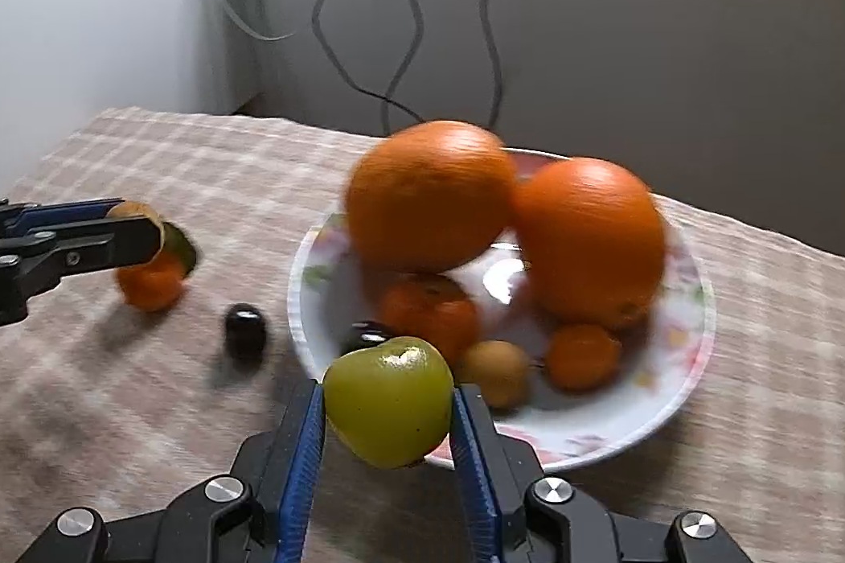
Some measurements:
Horizontal direction for moving the dark fruit at pixel (246, 323) to the green fruit at pixel (388, 396)? (left/right)
right
Does the green fruit at pixel (388, 396) have a width below 63 millimeters?
yes
The dark fruit at pixel (246, 323) stays put; to reach it, must the green fruit at pixel (388, 396) move farther from the camera or closer to it?
farther
